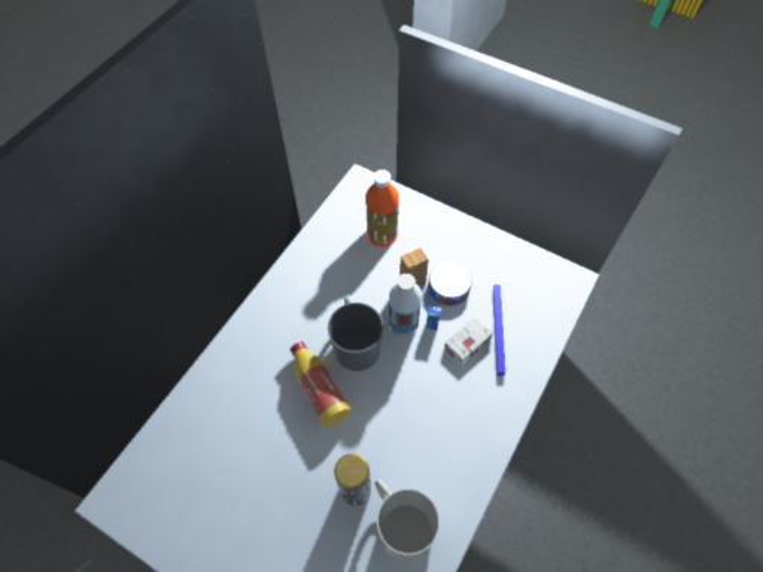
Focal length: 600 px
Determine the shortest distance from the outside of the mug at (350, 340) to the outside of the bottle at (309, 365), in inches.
1.0 in

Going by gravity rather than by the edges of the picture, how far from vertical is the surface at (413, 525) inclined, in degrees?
90°

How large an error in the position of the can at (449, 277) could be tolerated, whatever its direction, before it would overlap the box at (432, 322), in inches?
1.4 in

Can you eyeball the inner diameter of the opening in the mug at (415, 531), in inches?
3.4 in

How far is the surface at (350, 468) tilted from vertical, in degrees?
90°

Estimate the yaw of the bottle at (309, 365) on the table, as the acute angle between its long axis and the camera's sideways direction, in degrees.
60°

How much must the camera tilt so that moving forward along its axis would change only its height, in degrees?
30°

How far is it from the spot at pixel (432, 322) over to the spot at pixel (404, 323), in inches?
2.4 in

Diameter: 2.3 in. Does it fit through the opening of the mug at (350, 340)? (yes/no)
yes

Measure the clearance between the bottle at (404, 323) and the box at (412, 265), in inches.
1.5 in

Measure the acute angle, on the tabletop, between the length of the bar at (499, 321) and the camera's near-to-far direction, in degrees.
4°

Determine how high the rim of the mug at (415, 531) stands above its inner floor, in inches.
4.2 in

